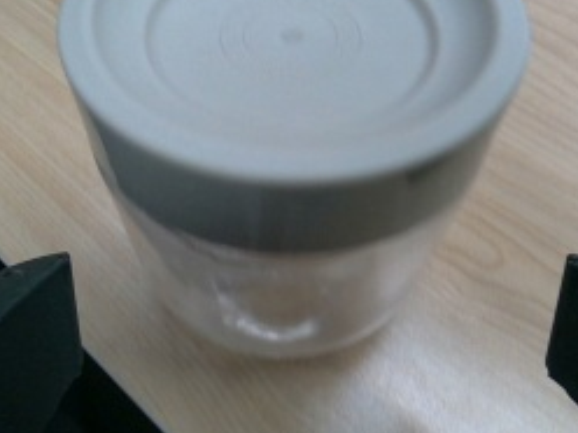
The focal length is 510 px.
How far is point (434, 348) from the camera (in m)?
0.147
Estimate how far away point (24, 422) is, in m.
0.073
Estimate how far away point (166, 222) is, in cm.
8.3
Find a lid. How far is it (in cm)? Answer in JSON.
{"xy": [290, 87], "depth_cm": 8.3}
